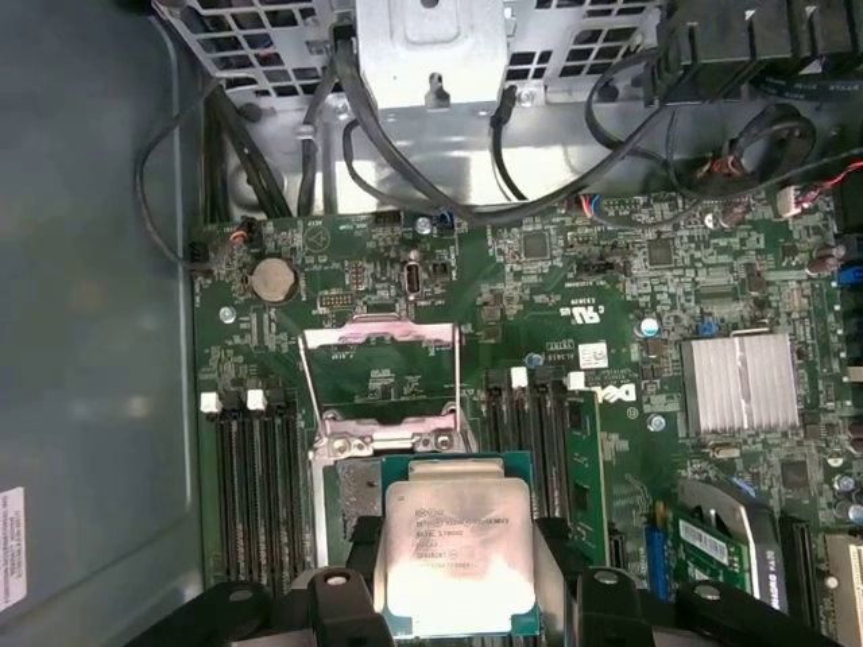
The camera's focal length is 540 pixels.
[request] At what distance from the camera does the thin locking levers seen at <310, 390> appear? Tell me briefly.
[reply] Around 234 mm.
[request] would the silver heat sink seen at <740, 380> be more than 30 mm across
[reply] yes
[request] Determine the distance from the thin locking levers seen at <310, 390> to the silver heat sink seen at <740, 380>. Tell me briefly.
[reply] ~190 mm
